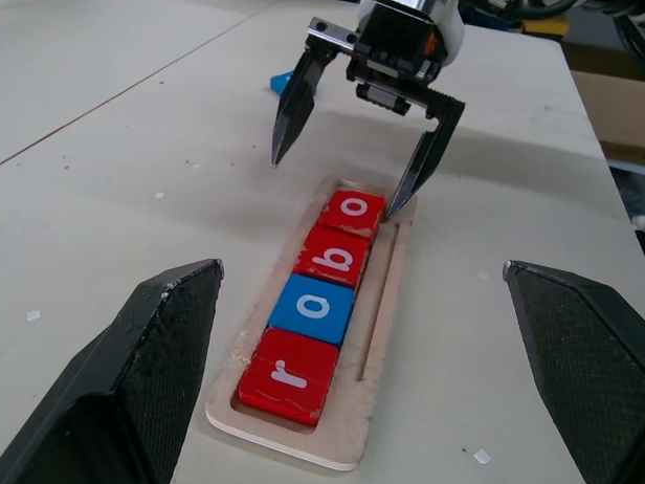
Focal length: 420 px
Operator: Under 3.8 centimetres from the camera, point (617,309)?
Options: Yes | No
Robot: No
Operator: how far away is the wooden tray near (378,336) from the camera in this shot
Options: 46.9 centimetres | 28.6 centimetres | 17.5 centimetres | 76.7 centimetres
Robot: 17.5 centimetres
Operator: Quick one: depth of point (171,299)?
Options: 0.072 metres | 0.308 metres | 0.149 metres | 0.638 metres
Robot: 0.072 metres
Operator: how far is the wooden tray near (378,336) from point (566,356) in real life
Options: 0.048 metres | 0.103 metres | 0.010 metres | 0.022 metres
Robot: 0.103 metres
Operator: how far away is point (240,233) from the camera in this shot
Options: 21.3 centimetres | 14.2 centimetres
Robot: 21.3 centimetres
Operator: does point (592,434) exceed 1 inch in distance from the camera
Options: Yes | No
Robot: Yes
